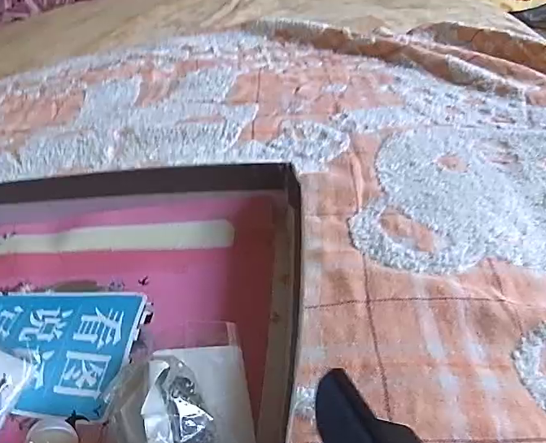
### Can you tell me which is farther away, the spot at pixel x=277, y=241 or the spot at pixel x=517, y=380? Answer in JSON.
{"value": "spot at pixel x=277, y=241"}

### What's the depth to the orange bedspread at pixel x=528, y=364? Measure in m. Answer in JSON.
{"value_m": 0.205}

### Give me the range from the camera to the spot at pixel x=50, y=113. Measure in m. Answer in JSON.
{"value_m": 0.512}

